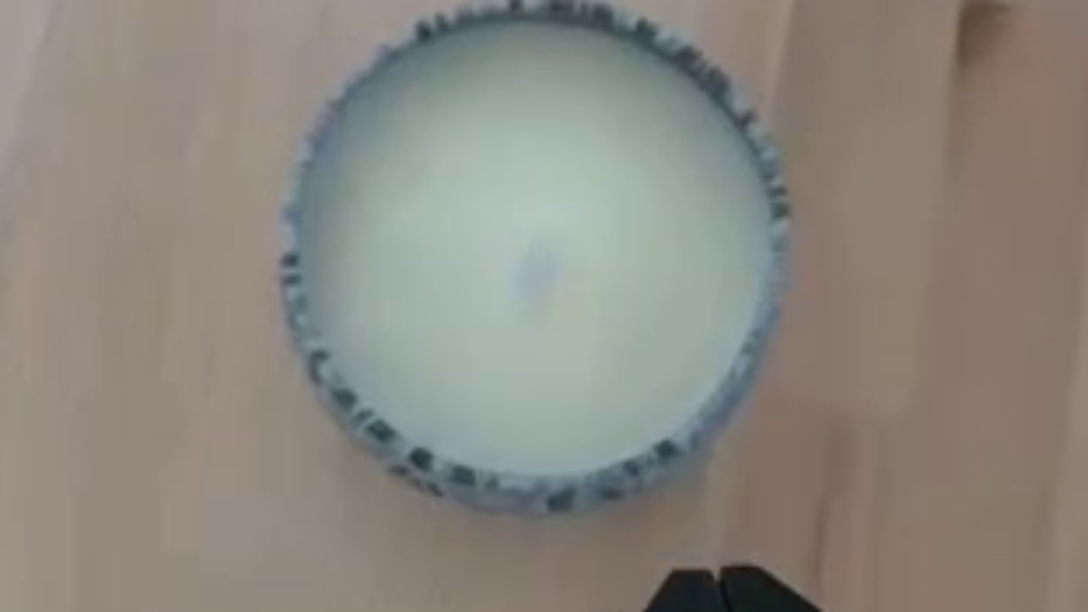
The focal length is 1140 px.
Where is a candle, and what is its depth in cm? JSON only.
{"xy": [533, 222], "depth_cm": 13.8}
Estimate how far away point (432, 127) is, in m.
0.137
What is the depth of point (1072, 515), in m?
0.329
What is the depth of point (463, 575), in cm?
16.3
